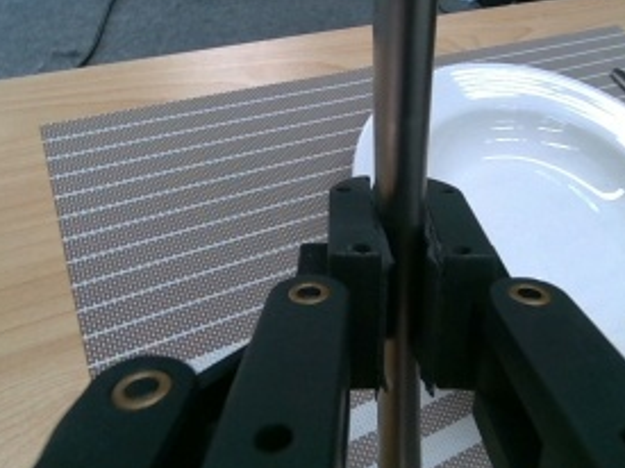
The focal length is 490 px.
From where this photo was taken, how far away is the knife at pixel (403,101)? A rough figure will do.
It's about 8 cm away.
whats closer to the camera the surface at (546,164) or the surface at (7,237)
The surface at (7,237) is closer to the camera.
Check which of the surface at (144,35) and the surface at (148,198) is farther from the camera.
The farther one is the surface at (144,35).
